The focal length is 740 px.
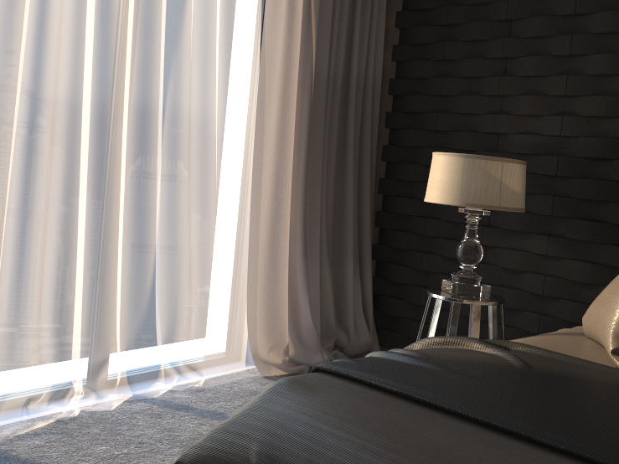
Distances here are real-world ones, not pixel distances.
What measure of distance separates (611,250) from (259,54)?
6.47ft

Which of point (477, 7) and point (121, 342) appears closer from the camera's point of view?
point (121, 342)

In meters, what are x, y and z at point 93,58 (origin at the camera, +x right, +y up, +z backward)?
(-0.87, 0.70, -3.09)

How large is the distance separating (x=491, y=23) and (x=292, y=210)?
4.79 feet

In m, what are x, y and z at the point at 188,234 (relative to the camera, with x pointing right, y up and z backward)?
(-0.56, -0.01, -3.51)

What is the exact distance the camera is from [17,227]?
2938mm

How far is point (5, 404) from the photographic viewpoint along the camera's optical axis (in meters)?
2.99

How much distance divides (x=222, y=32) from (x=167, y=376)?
1650 mm

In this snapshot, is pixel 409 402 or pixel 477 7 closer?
pixel 409 402

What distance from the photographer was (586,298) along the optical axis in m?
3.42

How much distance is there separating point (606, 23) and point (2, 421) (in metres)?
3.08

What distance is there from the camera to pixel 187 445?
292 centimetres

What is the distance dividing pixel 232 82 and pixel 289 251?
96cm

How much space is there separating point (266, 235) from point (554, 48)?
1.75 meters

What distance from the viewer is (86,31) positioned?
2.95 meters

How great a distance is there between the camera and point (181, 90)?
11.1 feet

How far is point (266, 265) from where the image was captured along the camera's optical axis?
392 centimetres

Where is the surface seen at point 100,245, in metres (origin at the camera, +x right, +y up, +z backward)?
(-0.86, -0.06, -3.17)

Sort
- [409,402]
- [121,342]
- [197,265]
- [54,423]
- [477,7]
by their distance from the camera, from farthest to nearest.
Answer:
[477,7] > [197,265] > [121,342] > [54,423] > [409,402]

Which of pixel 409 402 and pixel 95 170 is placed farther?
pixel 95 170

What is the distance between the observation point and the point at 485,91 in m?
3.86

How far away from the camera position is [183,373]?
361 centimetres

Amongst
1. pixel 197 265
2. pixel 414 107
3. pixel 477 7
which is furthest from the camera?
pixel 414 107
